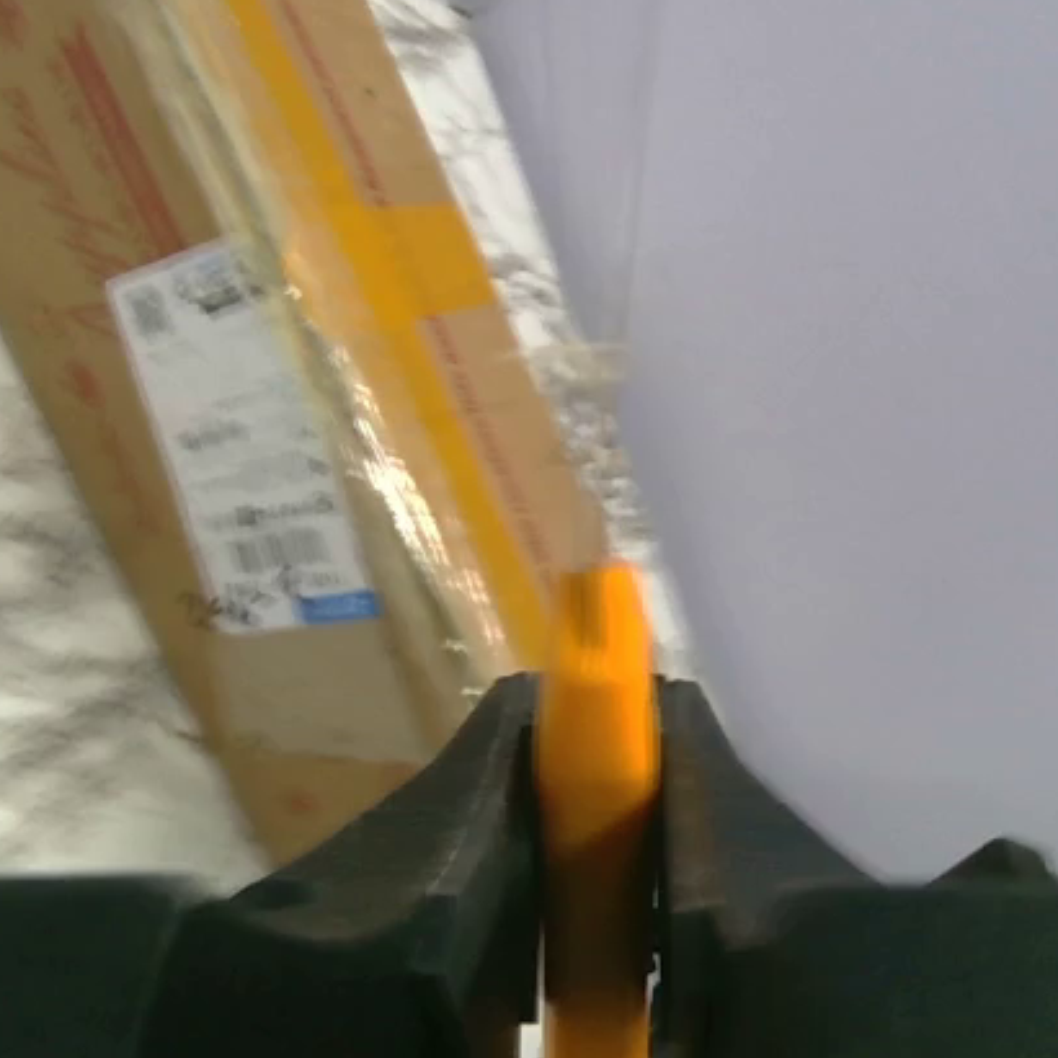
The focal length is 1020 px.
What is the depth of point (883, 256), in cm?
71.1
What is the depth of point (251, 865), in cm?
40.6
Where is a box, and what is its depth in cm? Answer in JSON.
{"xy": [256, 458], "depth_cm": 34.3}
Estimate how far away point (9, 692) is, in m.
0.345
